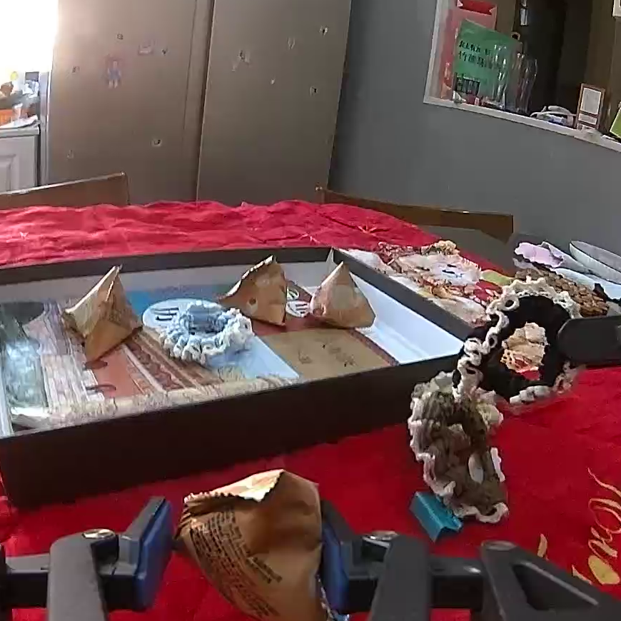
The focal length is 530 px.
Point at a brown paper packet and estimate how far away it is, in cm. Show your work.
Position in the image: (101, 317)
Endpoints: (88, 292), (122, 341)
Size in pixels = √((122 - 88)² + (341 - 292)²) = 60 px
Physical size ≈ 3.9 cm
Depth = focal length · physical size / size in pixels = 530 · 3.9 / 60 = 34.5 cm
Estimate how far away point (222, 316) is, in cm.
36.9
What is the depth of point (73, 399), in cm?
28.9
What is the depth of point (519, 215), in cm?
109.9
